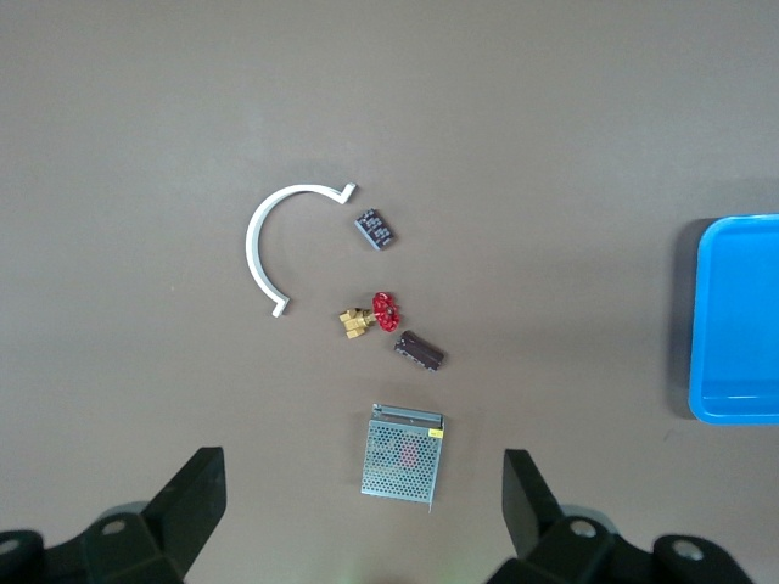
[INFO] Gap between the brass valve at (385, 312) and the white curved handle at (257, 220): 7.0 cm
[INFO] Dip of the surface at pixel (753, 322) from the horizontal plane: 1 degree
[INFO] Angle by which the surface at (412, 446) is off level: 4 degrees
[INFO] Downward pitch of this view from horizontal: 79 degrees
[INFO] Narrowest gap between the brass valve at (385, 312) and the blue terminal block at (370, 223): 5.5 cm
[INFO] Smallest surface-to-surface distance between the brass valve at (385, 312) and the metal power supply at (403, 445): 10.6 cm
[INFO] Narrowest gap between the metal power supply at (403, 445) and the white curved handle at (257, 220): 18.1 cm
